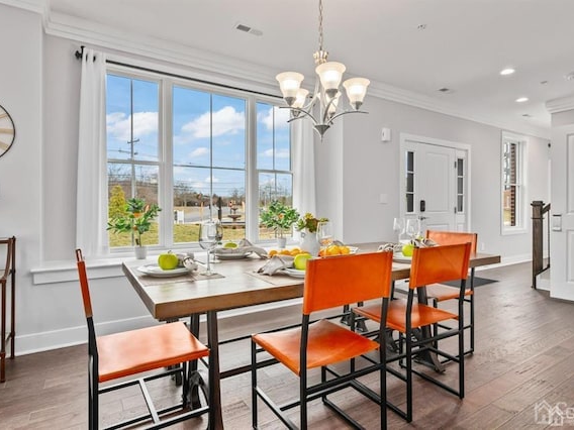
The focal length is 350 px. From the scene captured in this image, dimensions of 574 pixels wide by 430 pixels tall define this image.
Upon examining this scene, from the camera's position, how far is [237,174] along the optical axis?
3975 mm

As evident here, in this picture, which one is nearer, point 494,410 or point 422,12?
point 494,410

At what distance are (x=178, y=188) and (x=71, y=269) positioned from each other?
1227mm

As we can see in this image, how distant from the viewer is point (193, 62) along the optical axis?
11.8 ft

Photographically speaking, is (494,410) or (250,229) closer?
(494,410)

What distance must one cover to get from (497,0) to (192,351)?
333 cm

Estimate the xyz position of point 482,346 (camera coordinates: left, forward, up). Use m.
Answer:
(-1.59, 2.76, -1.07)

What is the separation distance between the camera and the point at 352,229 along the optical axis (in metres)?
4.43

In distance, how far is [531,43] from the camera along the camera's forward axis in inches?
134

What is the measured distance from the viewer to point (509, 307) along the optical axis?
12.5 ft

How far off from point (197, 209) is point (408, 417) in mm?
2761

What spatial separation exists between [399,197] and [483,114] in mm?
2522

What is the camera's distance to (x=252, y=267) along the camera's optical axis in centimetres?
197

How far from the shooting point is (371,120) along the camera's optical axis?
458cm

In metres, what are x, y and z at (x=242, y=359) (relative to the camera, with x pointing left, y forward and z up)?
(0.34, 2.61, -1.09)

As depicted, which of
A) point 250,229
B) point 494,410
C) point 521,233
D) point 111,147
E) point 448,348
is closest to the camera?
point 494,410

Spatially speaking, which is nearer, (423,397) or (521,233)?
(423,397)

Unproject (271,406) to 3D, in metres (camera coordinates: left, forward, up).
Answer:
(0.07, 1.63, -0.90)

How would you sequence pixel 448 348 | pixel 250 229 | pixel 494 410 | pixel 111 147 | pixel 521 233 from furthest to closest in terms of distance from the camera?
pixel 521 233
pixel 250 229
pixel 111 147
pixel 448 348
pixel 494 410

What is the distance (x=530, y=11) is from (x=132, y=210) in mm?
3850

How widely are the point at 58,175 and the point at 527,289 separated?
221 inches

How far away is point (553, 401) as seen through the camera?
1.96 m

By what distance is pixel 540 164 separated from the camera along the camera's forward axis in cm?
693
